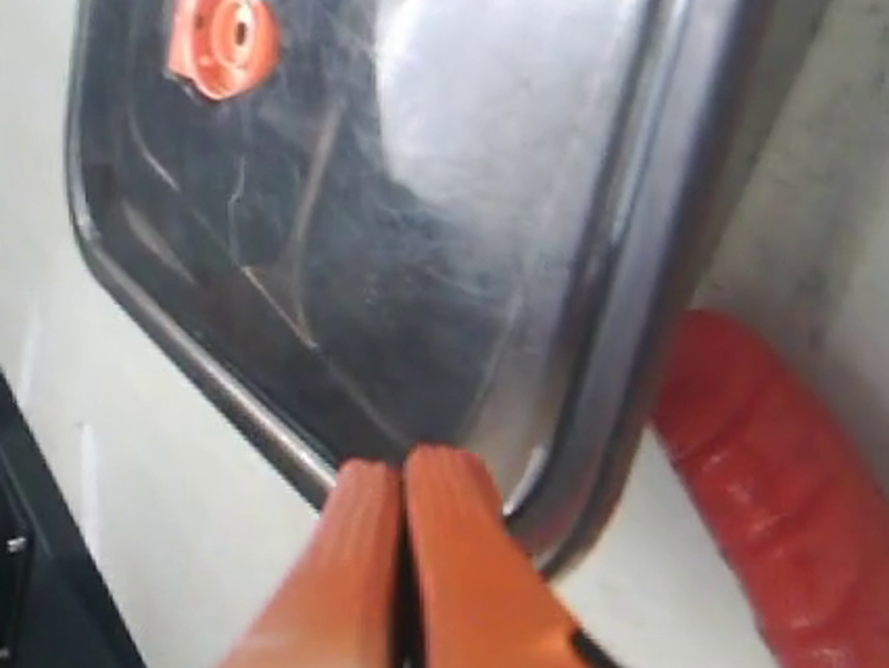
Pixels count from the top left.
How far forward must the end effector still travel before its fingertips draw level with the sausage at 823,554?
3.7 centimeters.

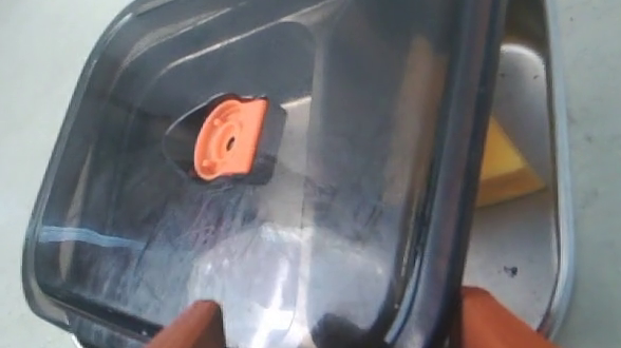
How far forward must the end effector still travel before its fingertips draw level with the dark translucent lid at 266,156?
5.8 centimeters.

